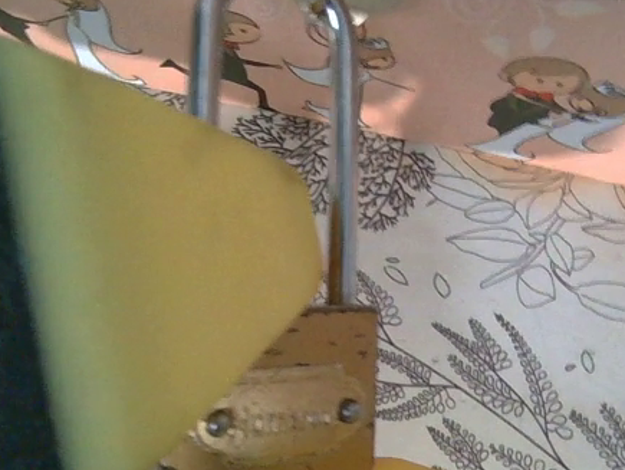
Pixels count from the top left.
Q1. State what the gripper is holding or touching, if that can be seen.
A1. A yellow-green piece overlaps the padlock in view, but it isn't clear whether anything is being held or touched.

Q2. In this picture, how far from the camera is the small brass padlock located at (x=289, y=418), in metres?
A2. 0.068 m

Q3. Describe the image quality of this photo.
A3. The photo is somewhat soft and grainy, with the yellow-green shape in the foreground blurred.

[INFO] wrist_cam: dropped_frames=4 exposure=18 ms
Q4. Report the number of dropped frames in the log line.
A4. The log line shows 4 dropped frames.

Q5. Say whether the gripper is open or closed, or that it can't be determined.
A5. Can't be determined

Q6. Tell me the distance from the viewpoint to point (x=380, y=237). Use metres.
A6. 0.128 m

